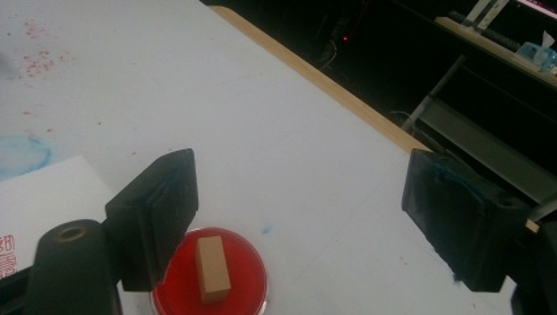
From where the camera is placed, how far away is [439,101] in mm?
1532

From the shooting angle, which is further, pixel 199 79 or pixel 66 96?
pixel 199 79

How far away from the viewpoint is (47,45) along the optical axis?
328 millimetres

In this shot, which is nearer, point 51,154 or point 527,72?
point 51,154

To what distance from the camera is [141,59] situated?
36.9 cm

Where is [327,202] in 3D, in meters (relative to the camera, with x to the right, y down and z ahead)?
(0.052, 0.047, 0.297)

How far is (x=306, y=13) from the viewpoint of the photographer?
1764 mm

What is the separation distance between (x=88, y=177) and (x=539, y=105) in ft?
5.58

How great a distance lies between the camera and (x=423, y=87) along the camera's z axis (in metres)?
1.57

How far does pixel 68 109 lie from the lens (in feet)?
0.89

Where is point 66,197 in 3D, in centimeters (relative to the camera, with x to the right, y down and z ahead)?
(-15.8, 3.0, 21.2)

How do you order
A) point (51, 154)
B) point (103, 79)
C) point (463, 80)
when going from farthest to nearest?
point (463, 80) > point (103, 79) > point (51, 154)

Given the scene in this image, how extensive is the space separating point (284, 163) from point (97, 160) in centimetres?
17.8

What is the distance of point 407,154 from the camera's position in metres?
0.42

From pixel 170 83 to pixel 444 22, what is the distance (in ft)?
3.75

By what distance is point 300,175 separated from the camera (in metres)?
0.31

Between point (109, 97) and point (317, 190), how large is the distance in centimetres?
24.1

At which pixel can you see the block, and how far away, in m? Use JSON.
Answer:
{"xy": [213, 268], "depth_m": 0.172}
